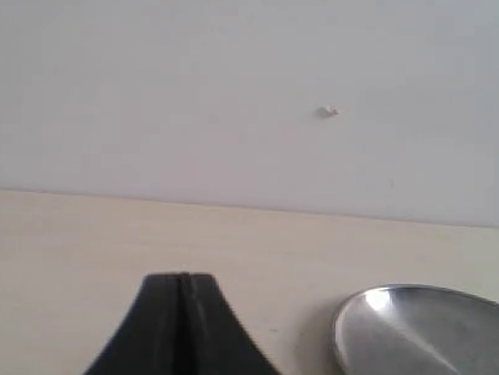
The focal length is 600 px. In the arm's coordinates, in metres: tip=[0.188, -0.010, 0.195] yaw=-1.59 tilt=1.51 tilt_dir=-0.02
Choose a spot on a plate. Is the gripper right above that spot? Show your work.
Plate: pixel (467, 373)
Going straight down, the gripper lands: below the picture
Error right in the picture ≈ 0.235 m
Error up in the picture ≈ 0.262 m
Picture right, in the arm's axes = (cos(yaw), sin(yaw)) = (cos(-1.59), sin(-1.59)) = (-0.019, -1.000)
Picture up, in the arm's axes = (-sin(yaw), cos(yaw)) = (1.000, -0.019)
Move = error right · picture right + error up · picture up = 0.235 · (-0.019, -1.000) + 0.262 · (1.000, -0.019) = (0.258, -0.240) m
New position = tip + move = (0.188, -0.010) + (0.258, -0.240) = (0.446, -0.250) m
Distance to move = √(0.258² + (-0.240)²) = 0.352 m
Lined up (within 0.02 m)? 0.352 ≥ 0.02, so no
